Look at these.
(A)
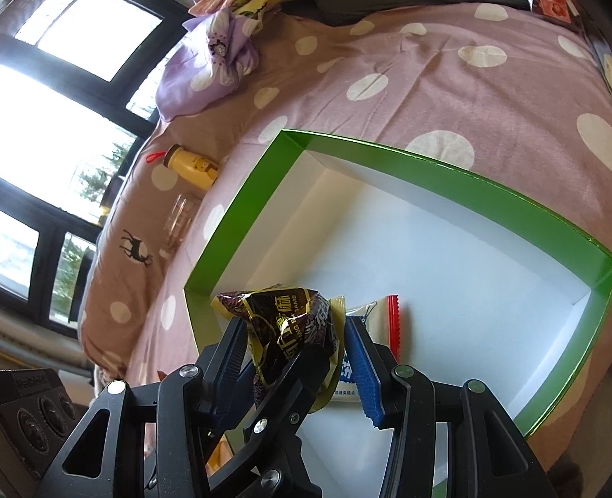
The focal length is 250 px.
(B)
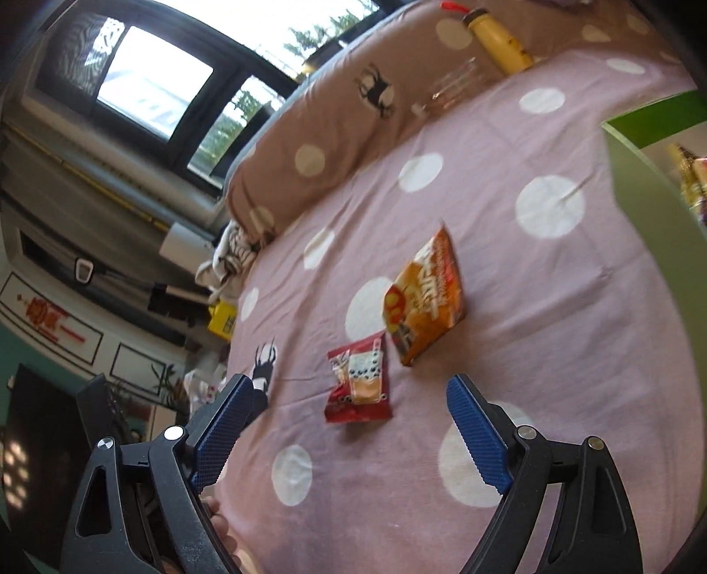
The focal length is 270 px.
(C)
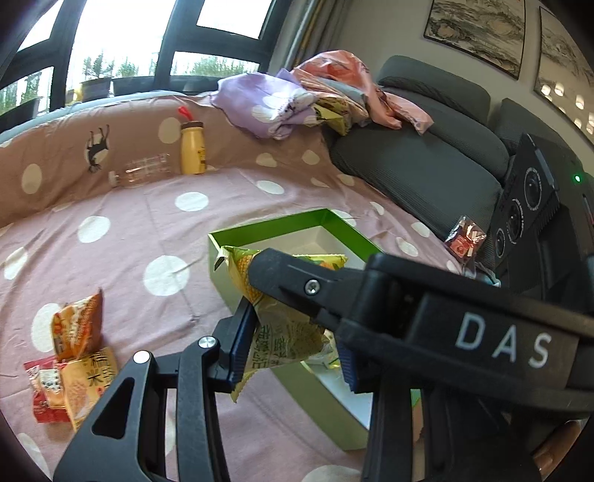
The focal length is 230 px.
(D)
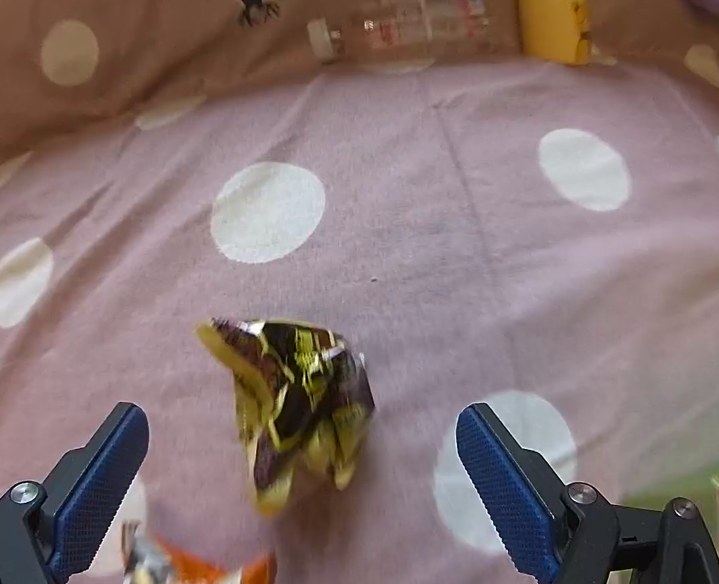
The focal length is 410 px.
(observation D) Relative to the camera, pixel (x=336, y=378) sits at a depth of 14 centimetres.
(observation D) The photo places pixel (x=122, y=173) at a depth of 26 centimetres.
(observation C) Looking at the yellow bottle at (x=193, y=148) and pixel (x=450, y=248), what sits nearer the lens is the yellow bottle at (x=193, y=148).
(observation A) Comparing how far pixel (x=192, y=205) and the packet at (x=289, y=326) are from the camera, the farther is pixel (x=192, y=205).
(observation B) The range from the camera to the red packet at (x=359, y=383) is 22 centimetres.
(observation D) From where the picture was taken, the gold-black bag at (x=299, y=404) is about 13 centimetres away.
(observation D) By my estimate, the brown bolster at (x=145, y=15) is 27 centimetres from the camera.
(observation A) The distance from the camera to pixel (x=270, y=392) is 9 centimetres.
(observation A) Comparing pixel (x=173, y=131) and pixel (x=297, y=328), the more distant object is pixel (x=173, y=131).
